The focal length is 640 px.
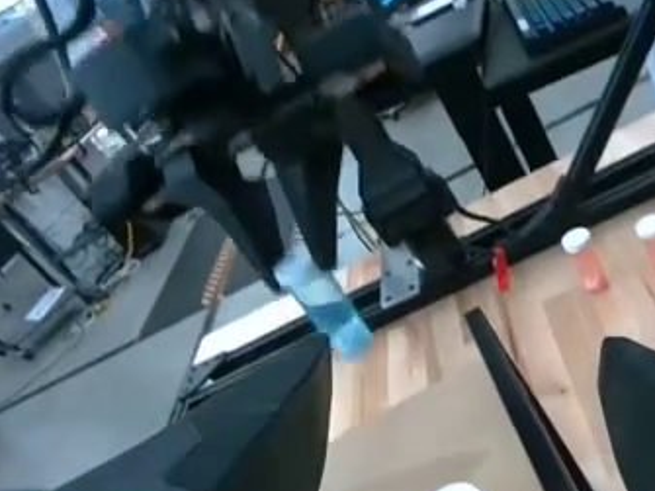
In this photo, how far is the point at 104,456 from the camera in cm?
272.4

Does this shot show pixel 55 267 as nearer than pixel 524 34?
No

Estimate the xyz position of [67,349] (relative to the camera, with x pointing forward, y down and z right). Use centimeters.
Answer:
(398.2, 61.9, -153.0)

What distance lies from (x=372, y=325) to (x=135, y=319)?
3247 millimetres

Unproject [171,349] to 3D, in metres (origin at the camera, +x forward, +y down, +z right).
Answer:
(3.182, 0.503, -0.744)

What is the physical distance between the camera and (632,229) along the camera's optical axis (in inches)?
24.05

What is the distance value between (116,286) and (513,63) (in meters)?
3.881

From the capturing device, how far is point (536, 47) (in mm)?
966

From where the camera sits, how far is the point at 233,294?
3.268m

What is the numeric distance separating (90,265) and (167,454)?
491.0cm

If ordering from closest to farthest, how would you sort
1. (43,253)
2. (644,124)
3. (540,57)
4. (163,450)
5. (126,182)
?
(163,450)
(126,182)
(644,124)
(540,57)
(43,253)

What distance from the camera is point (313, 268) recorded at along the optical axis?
0.322m

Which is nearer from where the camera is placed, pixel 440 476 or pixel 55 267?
pixel 440 476

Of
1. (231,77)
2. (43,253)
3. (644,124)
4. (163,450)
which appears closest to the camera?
(163,450)

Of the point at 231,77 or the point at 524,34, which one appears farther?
the point at 524,34

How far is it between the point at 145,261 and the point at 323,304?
437.3cm

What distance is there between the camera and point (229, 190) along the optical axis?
33.3 centimetres

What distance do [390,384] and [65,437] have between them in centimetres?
283.6

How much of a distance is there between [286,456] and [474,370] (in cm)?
29.8

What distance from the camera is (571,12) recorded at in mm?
947

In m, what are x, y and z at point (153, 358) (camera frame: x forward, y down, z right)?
(3.216, 0.555, -0.836)

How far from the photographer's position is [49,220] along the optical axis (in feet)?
14.924

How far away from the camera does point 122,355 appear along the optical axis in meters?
3.455
